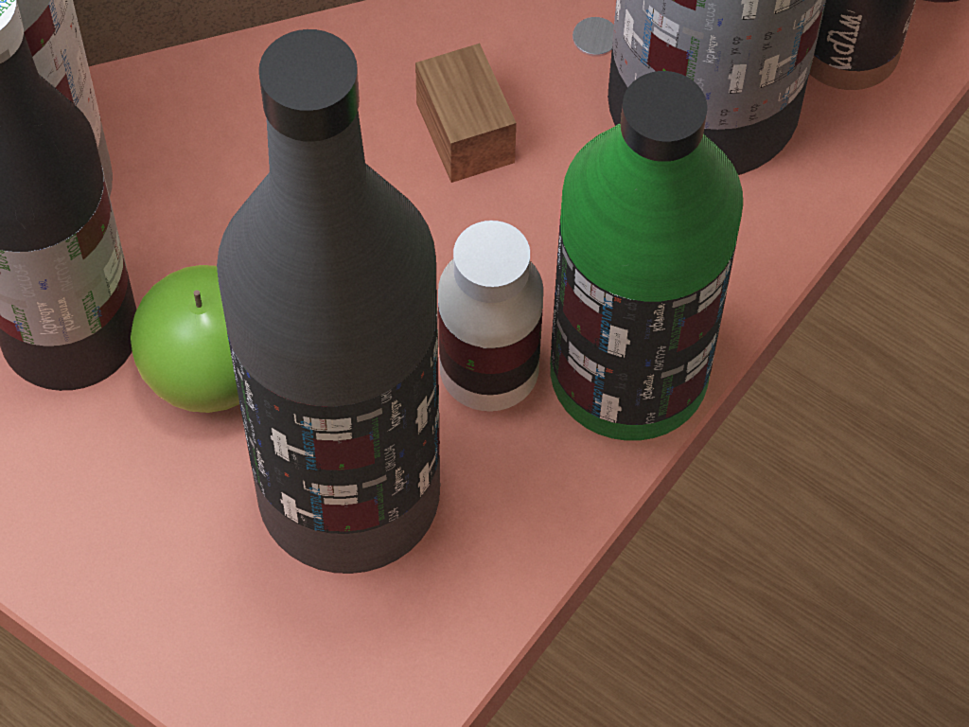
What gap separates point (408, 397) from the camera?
86.1cm

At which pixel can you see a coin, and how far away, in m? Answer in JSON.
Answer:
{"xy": [593, 36], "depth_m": 1.098}

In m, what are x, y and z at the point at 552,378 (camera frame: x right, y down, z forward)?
(0.029, 0.006, 1.012)

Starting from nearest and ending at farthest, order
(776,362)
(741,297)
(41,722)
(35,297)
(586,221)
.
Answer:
(586,221), (35,297), (741,297), (41,722), (776,362)

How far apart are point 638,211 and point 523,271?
79 mm

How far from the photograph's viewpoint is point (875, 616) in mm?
1821

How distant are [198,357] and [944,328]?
1.093 meters

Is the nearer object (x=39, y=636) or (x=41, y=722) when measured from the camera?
(x=39, y=636)

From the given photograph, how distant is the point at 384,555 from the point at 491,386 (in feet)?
0.275

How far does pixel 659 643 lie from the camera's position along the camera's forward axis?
1809 mm

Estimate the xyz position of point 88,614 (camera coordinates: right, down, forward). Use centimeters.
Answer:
(-16.0, 10.1, 96.4)

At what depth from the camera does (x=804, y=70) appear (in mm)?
1026

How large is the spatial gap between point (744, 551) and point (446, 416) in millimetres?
874

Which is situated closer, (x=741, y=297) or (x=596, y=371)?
(x=596, y=371)

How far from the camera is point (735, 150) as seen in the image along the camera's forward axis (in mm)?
1046

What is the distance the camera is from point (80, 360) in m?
0.992

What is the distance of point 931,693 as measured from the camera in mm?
1792

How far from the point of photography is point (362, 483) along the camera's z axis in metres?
0.900
